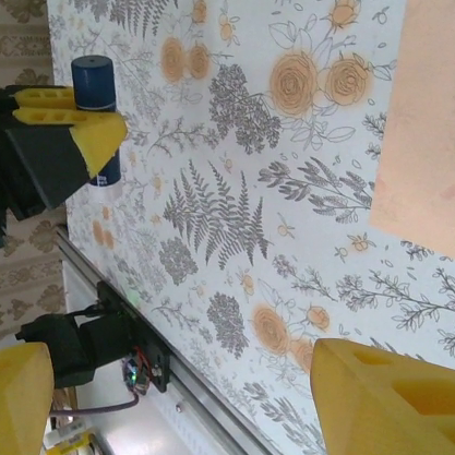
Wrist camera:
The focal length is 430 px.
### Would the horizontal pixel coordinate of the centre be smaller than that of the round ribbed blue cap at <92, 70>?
no

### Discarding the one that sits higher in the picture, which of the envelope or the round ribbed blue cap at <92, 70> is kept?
the envelope

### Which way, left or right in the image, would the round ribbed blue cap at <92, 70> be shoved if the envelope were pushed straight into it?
left

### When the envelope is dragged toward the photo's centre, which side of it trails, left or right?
right

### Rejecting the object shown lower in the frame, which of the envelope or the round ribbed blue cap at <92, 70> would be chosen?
the round ribbed blue cap

